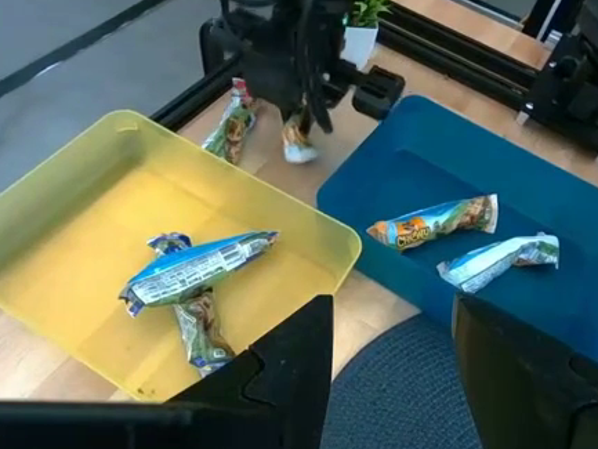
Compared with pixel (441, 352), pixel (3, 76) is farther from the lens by 56 inches.
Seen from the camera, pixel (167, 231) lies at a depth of 17 inches.
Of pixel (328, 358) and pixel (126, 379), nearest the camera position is pixel (328, 358).
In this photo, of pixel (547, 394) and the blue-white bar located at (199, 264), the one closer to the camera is pixel (547, 394).
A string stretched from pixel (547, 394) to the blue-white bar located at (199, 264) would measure 13 inches.
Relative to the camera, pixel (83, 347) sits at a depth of 14 inches.
